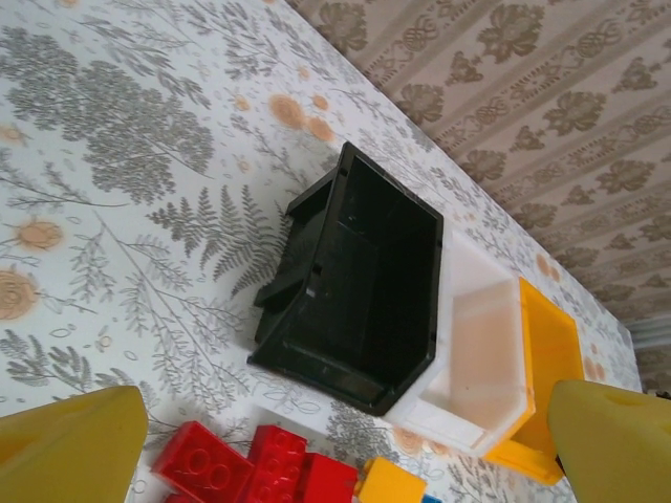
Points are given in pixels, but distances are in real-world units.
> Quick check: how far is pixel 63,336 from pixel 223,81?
Around 255 mm.
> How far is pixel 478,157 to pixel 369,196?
Somewhere around 315 mm.
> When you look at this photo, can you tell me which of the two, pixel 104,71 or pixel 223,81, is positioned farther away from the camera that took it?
pixel 223,81
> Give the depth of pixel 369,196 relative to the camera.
Somewhere near 360 mm.
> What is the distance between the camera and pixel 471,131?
I'd say 569 mm.
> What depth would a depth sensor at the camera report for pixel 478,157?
602 mm from the camera.
